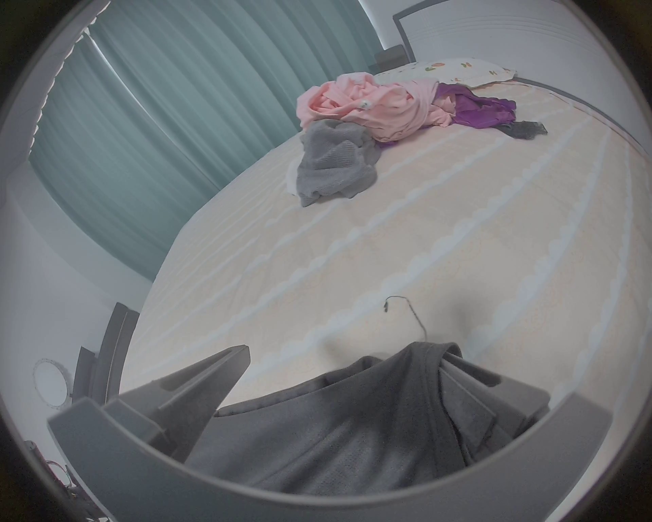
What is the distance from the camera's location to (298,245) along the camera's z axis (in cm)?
23.8

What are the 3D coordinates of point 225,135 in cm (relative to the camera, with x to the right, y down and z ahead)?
(-72.0, -90.5, 98.5)

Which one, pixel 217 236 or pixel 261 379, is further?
pixel 217 236

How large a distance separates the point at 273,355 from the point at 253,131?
142.0 cm

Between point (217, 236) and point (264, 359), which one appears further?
point (217, 236)

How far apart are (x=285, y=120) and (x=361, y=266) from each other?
1.366 meters

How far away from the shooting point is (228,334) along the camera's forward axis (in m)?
0.208

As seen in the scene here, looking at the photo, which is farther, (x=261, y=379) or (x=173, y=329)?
(x=173, y=329)

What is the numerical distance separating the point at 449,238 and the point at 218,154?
4.975ft

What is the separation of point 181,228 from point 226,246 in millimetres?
1554

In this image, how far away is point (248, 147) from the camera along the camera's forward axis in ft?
3.607

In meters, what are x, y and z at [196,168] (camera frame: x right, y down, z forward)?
(-1.005, -0.721, 1.072)

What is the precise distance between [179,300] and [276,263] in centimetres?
33.3

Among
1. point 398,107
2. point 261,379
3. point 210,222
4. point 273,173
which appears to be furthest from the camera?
point 210,222

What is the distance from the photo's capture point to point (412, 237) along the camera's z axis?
0.161m

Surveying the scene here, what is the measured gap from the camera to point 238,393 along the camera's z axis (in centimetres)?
15.1

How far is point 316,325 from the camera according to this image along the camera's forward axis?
6.23 inches

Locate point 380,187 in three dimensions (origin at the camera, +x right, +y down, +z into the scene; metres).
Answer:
(0.076, -0.103, 0.228)

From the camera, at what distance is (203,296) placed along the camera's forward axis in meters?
0.300

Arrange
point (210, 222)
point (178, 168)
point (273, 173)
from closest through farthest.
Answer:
point (273, 173)
point (210, 222)
point (178, 168)

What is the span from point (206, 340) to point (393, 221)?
12.09 inches

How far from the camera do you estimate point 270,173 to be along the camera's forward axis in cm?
55.9

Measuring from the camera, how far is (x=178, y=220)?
130.7 cm
